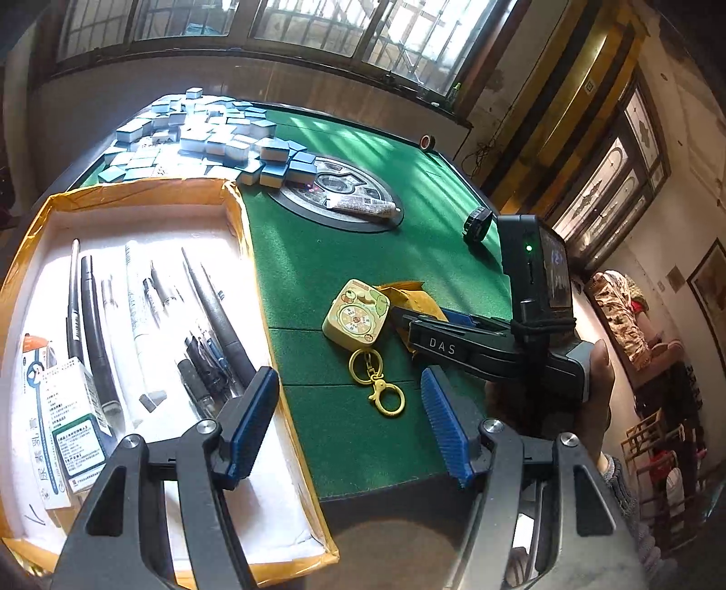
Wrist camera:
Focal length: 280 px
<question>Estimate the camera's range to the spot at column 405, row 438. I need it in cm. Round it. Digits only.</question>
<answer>20</answer>
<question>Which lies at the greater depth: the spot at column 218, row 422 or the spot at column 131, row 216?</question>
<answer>spot at column 131, row 216</answer>
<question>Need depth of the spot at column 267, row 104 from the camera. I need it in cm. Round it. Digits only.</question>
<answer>60</answer>
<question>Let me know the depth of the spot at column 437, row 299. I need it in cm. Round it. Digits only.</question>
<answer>32</answer>
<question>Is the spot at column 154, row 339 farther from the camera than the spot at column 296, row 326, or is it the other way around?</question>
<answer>spot at column 296, row 326</answer>
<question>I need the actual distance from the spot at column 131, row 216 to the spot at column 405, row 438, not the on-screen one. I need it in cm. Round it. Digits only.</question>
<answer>33</answer>
